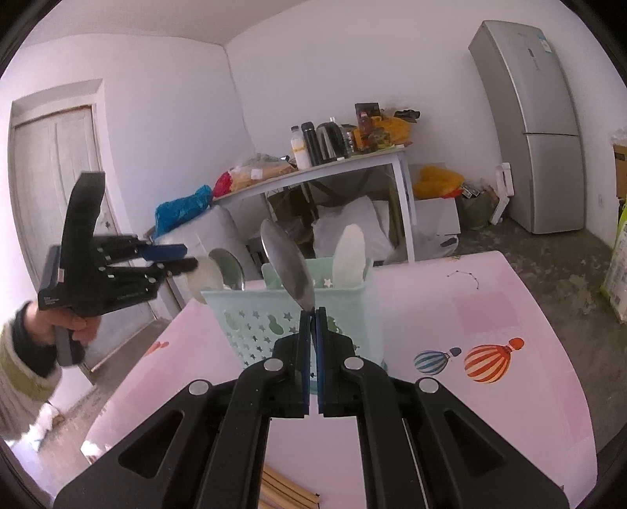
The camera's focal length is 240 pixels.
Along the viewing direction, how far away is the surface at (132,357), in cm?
123.7 cm
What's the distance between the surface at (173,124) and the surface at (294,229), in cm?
143.2 cm
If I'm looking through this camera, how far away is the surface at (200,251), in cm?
108.7 cm
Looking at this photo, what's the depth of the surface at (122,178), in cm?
123.6 cm
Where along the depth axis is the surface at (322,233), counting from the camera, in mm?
1537 mm
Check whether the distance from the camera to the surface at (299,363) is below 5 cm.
no
